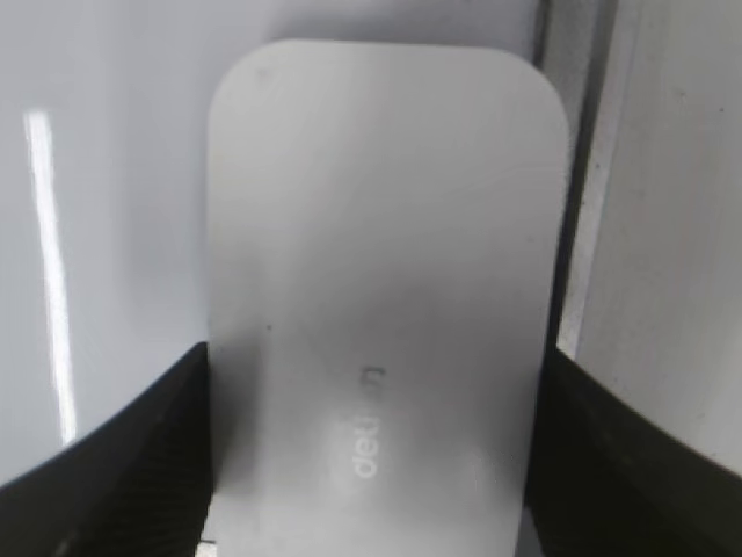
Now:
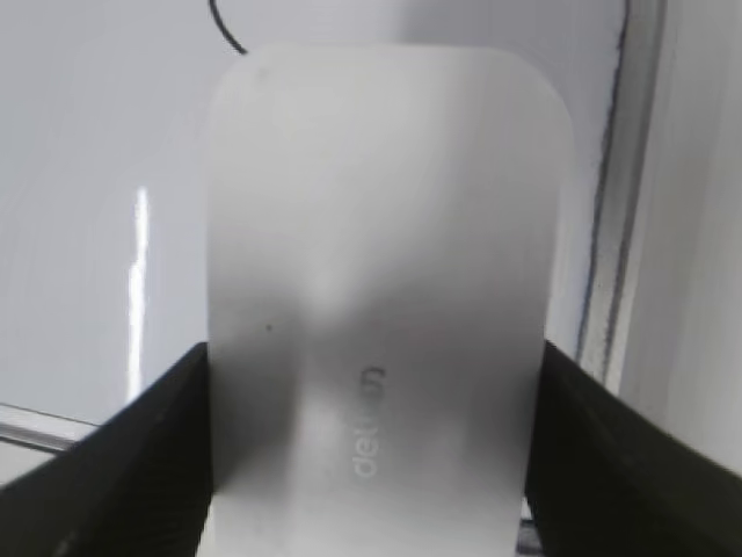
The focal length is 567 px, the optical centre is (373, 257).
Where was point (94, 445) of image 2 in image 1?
on the gripper
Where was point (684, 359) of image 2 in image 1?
[670, 307]
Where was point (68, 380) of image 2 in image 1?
out of view
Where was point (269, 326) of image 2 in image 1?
moved
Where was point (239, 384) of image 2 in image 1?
moved
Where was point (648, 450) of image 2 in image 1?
on the gripper
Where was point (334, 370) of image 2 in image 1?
moved
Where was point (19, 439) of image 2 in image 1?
out of view
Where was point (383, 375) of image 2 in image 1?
moved
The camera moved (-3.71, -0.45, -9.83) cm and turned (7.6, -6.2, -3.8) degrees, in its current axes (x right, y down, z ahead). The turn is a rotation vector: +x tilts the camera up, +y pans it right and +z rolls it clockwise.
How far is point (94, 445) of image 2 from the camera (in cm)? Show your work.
In image 1: it moves with the camera, so can't triangulate
Depth ~ 7.8 cm
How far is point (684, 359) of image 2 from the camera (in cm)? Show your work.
In image 1: (670, 307)
Lens distortion: small
Without the rotation = (670, 307) rotated by (-7.6, 6.2, 3.8) degrees = (755, 414)
Disparity in x = 755 - 684 = 71 px
Pixels from centre = 755 - 373 = 382 px
Depth = (focal length * move right - pixels from centre * move ahead) / disparity = (567 * (-3.71) - 382 * (-9.83)) / 71 = (-2103.57 - (-3755.06)) / 71 = 1651.49 / 71 = 23.3 cm
